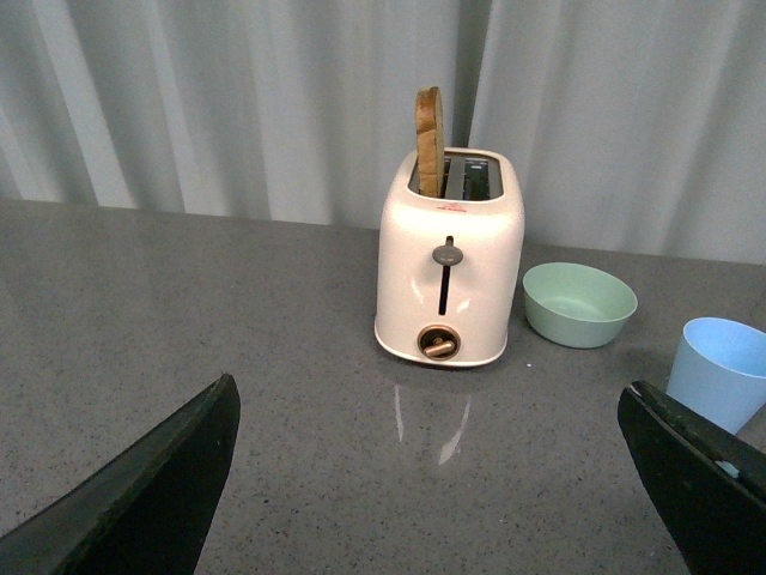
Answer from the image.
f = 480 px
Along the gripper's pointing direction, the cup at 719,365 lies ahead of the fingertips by 210 mm.
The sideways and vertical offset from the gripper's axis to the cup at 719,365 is 251 mm to the right and 160 mm down.
